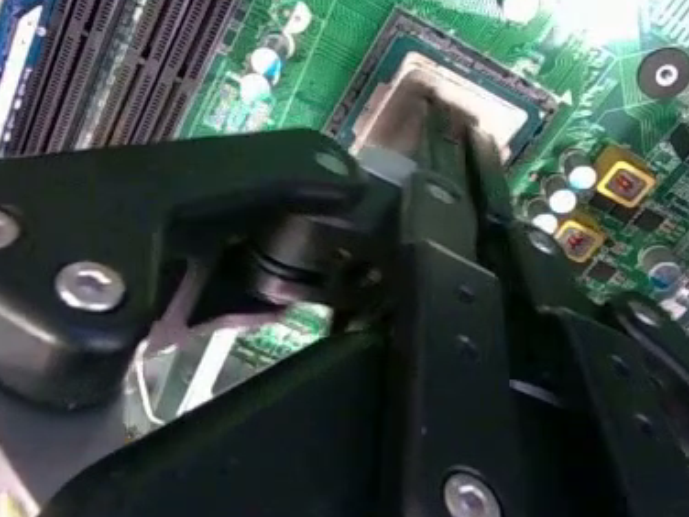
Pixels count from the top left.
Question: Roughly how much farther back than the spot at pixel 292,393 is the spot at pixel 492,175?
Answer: 2.7 inches behind.

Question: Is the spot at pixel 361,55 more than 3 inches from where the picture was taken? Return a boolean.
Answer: True

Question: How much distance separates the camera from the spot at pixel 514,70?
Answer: 6.0 inches.

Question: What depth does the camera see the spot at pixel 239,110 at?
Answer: I'd estimate 6.5 inches.

